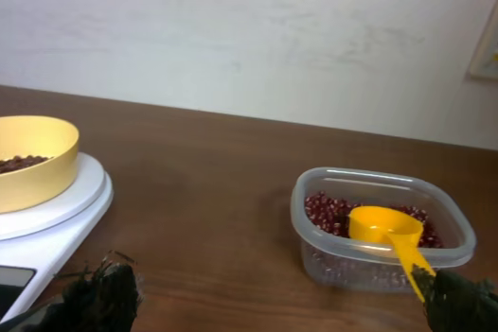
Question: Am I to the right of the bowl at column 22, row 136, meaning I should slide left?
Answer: Yes

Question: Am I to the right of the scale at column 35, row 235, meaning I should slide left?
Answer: Yes

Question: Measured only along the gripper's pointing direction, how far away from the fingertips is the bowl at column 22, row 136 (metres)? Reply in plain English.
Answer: Estimated 0.236 metres.

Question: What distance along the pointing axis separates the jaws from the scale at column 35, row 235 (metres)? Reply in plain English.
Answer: Close to 0.147 metres.

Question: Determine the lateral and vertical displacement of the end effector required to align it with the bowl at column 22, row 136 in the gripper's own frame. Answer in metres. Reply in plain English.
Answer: You'd move 0.283 metres left and 0.031 metres down.

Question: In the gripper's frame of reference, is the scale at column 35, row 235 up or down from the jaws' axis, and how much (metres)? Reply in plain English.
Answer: It's 0.094 metres down.

